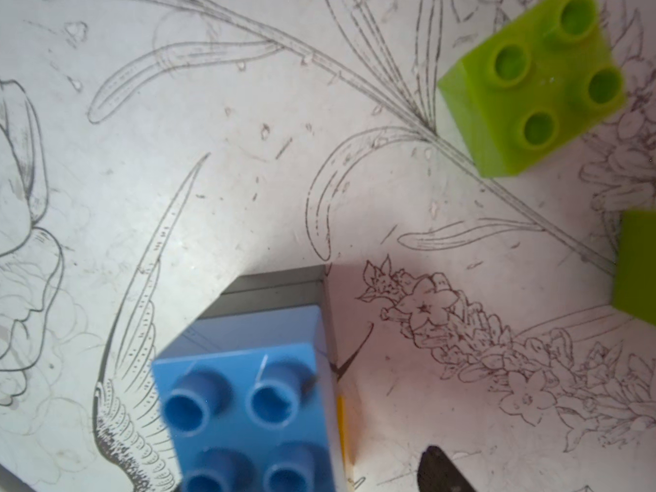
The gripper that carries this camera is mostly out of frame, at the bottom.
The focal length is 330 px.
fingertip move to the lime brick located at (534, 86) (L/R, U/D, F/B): right: 5.1 centimetres, up: 9.1 centimetres, forward: 2.9 centimetres
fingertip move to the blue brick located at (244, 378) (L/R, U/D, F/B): left: 1.5 centimetres, up: 4.5 centimetres, back: 1.5 centimetres
